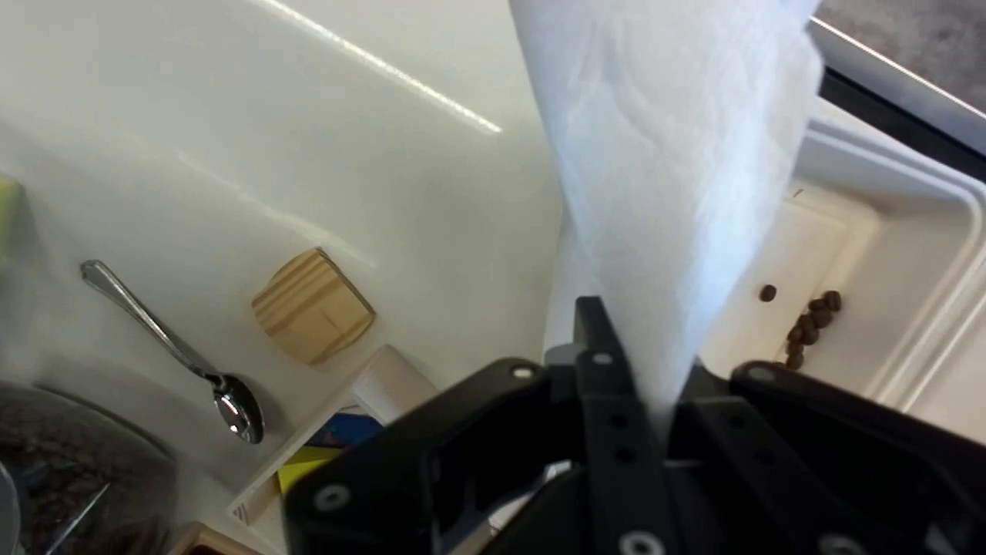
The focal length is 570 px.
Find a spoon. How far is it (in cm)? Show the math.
Location: (174, 347)
Edges: (93, 260), (263, 433)
Span in the image = sqrt((263 - 93)^2 + (433 - 260)^2) = 243 px
Real span ≈ 16.4 cm
Distance = focal length * real span / span in the image = 570 * 16.4 / 243 = 38.5 cm
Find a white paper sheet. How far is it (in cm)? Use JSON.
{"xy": [669, 176], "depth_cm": 14.8}
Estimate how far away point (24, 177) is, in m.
0.37
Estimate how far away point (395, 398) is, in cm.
32.4
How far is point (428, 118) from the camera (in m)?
0.32
